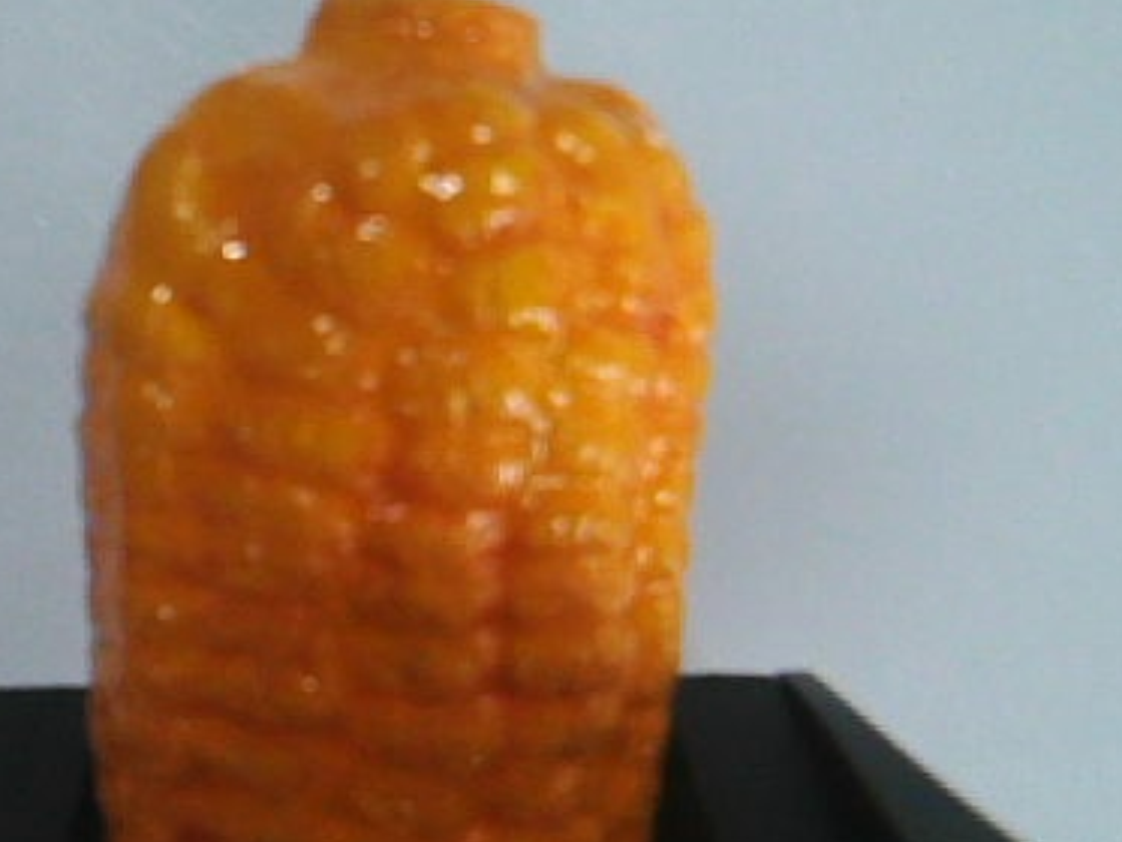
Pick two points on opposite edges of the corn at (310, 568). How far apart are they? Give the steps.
Physical size ≈ 3.8 cm
Opposite edges: (91, 558), (679, 587)
Apparent size = √((679 − 91)² + (587 − 558)²) = 589 px
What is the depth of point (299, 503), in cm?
8.6
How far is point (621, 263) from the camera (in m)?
0.090
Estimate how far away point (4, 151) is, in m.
0.199
